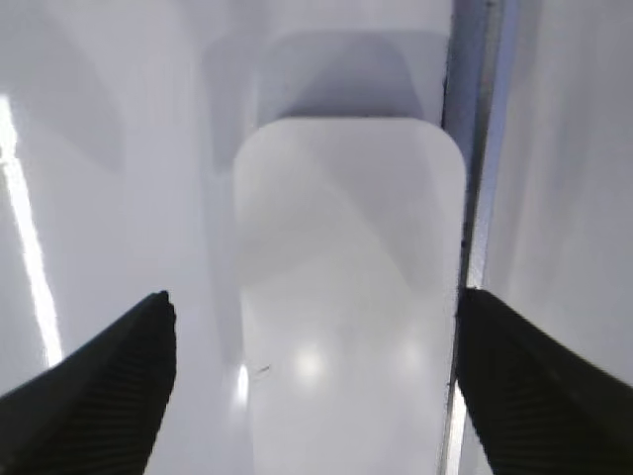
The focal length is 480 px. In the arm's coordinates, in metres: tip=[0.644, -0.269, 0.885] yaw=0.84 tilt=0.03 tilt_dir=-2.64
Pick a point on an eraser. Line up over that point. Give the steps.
Eraser: at (346, 297)
Where the gripper would land: (315, 253)
Offset right in the image ≈ 0.010 m
Offset up in the image ≈ -0.015 m
Image right, in the arm's axes = (cos(yaw), sin(yaw)) = (cos(0.84), sin(0.84)) = (0.667, 0.745)
Image up, in the arm's axes = (-sin(yaw), cos(yaw)) = (-0.745, 0.667)
Move = offset right × image right + offset up × image up = 0.010 × (0.667, 0.745) + (-0.015) × (-0.745, 0.667) = (0.018, -0.003) m
Goal = tip + move = (0.644, -0.269) + (0.018, -0.003) = (0.662, -0.272) m
Distance to move = √(0.018² + (-0.003)²) = 0.018 m
Lined up before moving (within 0.02 m)? 0.018 < 0.02, so yes
